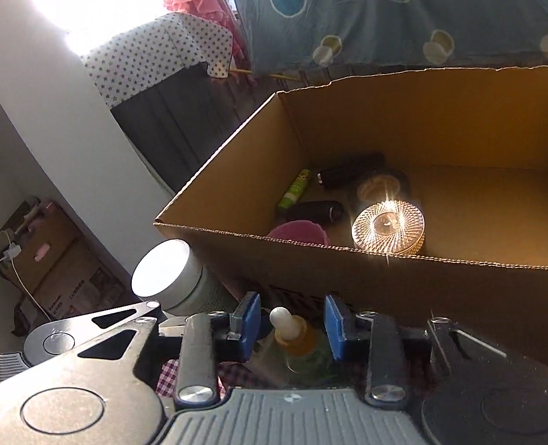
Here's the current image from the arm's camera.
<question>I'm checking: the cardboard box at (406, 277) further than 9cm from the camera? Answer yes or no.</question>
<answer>Yes.</answer>
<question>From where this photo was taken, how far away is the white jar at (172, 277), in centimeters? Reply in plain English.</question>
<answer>From the lens, the white jar at (172, 277) is about 18.8cm away.</answer>
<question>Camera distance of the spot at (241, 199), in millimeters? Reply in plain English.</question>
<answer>In this image, the depth of the spot at (241, 199) is roughly 306mm.</answer>
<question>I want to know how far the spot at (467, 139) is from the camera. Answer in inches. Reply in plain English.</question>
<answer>Seen from the camera, the spot at (467, 139) lies at a depth of 10.4in.</answer>
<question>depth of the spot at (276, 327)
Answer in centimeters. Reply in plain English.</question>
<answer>The spot at (276, 327) appears at a camera distance of 13.2cm.</answer>
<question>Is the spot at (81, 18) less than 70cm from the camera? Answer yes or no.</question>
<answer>No.</answer>
